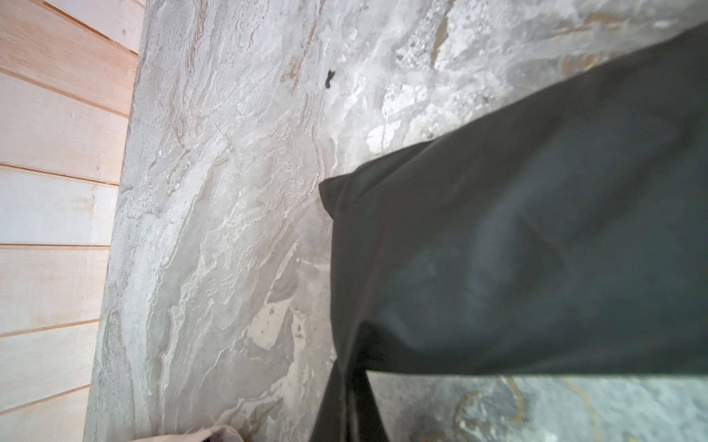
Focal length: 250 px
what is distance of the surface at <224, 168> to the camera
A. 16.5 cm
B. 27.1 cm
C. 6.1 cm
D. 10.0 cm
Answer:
A
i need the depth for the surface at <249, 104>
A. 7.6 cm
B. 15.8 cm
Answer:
B
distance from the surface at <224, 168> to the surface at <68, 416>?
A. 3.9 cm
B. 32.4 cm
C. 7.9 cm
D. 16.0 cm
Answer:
B
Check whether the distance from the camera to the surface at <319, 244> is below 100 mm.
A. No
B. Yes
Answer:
A
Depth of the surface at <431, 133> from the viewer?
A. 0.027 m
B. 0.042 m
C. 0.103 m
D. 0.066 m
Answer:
C
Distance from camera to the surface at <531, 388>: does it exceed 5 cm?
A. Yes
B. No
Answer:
A
